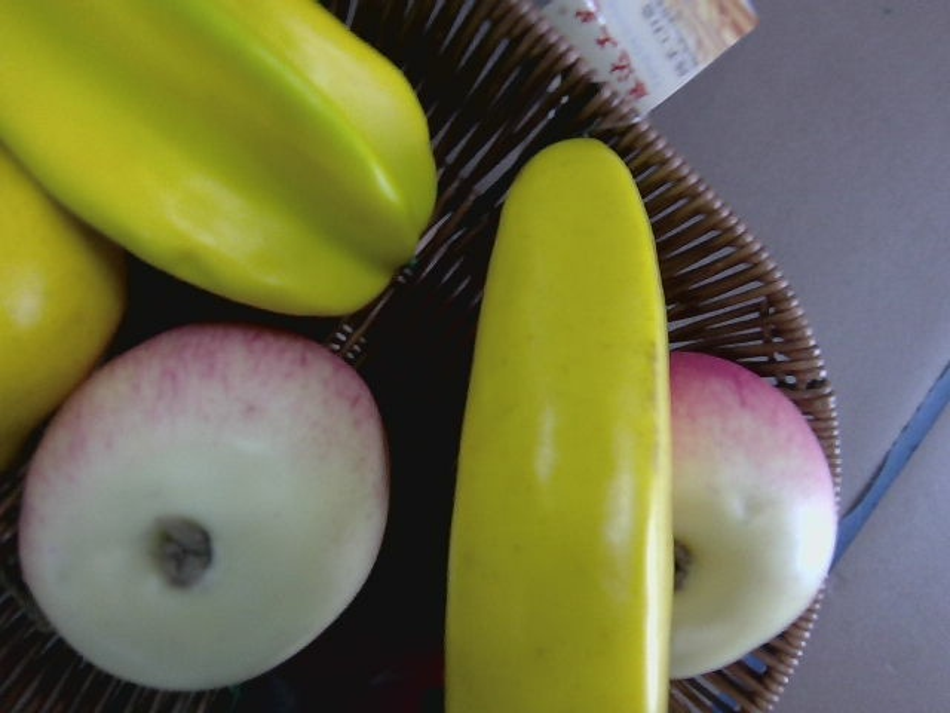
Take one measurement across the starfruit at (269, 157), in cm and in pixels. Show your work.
True span ~ 8.0 cm
Endpoints: (20, 157), (432, 157)
Span in the image = 432 - 20 = 412 px
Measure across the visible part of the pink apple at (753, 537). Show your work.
True span ~ 6.5 cm
Endpoints: (752, 373), (754, 646)
Span in the image = sqrt((754 - 752)**2 + (646 - 373)**2) = 273 px
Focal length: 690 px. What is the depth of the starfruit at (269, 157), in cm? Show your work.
Distance from the camera = focal length * true span / span in the image = 690 * 8.0 / 412 = 13.4 cm
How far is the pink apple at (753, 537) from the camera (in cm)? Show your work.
Distance from the camera = focal length * true span / span in the image = 690 * 6.5 / 273 = 16.4 cm
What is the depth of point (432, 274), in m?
0.20
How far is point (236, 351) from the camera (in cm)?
13.8
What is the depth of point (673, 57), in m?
0.21
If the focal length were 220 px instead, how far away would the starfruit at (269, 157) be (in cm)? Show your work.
Distance from the camera = focal length * true span / span in the image = 220 * 8.0 / 412 = 4.3 cm
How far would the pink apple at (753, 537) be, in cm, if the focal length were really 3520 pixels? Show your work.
Distance from the camera = focal length * true span / span in the image = 3520 * 6.5 / 273 = 83.8 cm
